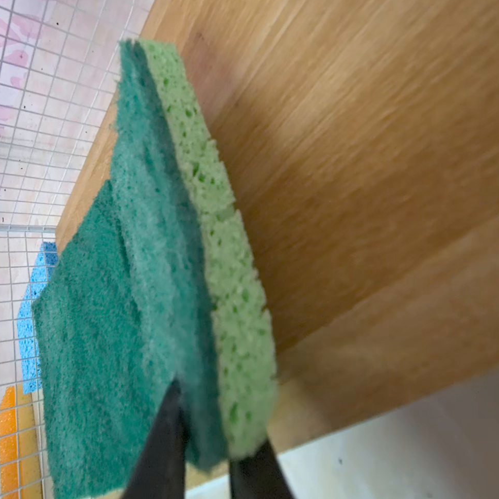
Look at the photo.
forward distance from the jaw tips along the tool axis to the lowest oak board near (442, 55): 1.9 cm
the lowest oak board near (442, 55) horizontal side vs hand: right
